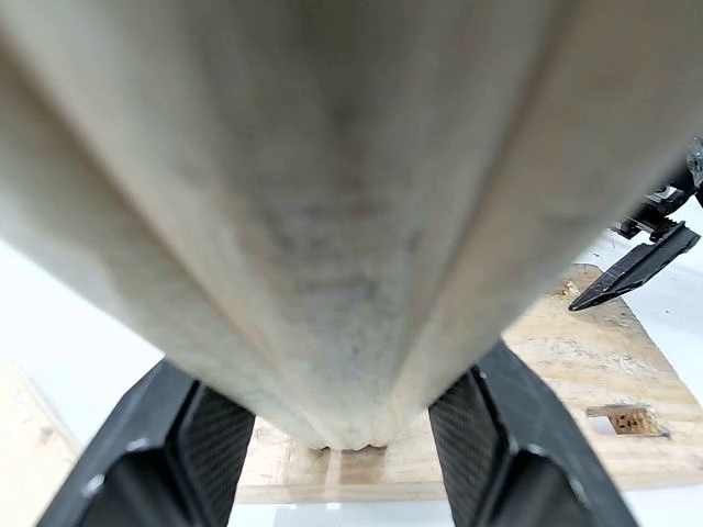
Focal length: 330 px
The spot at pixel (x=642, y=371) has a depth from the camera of 7.2 in.
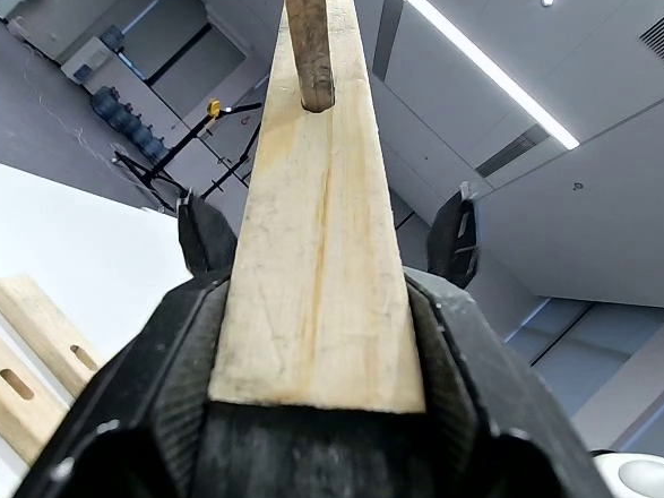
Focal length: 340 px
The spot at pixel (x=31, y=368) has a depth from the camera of 11.6 in.
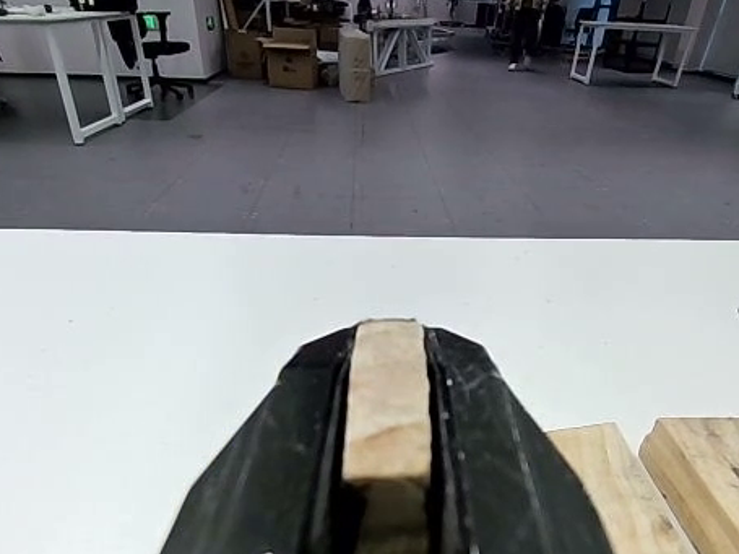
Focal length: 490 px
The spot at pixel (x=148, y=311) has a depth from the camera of 11.7 in.
